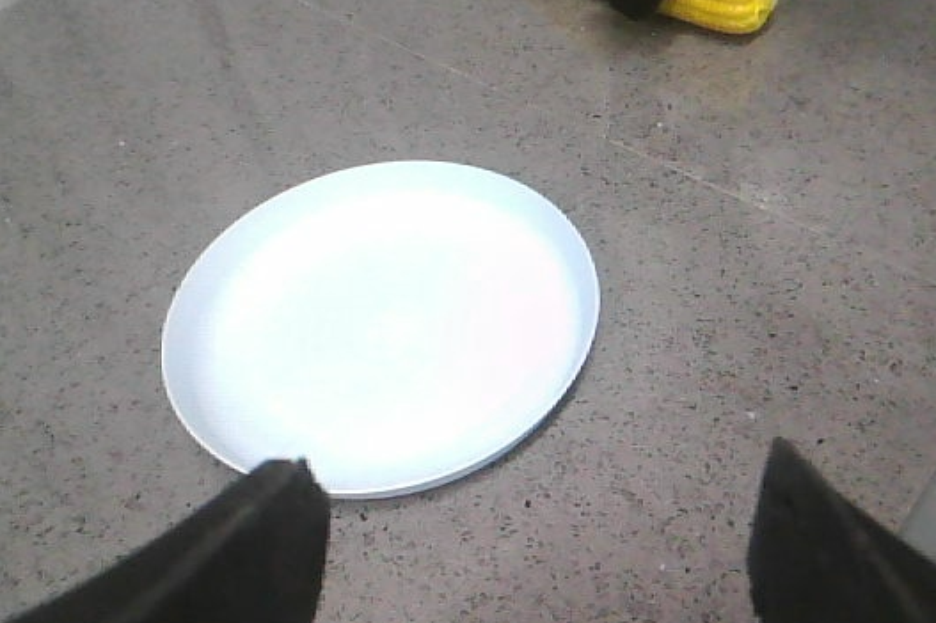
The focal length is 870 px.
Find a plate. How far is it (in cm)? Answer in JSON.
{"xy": [386, 322], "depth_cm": 38.6}
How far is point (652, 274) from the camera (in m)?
0.398
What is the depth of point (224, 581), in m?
0.089
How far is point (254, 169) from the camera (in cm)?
46.9
